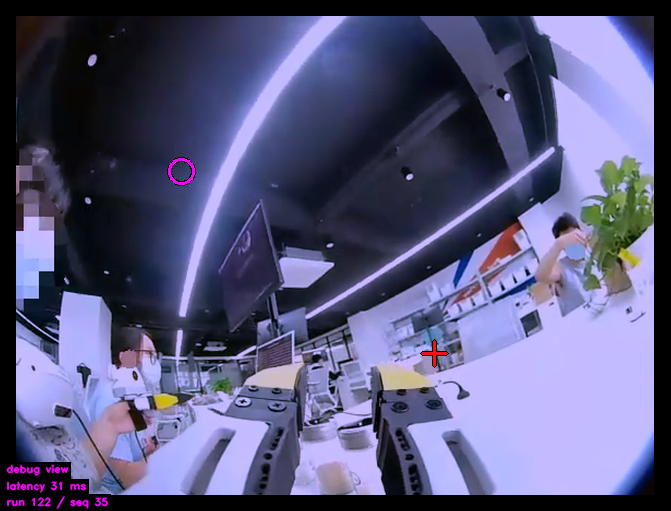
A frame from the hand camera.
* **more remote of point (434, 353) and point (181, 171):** point (434, 353)
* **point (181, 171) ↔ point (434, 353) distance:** 4.93 meters
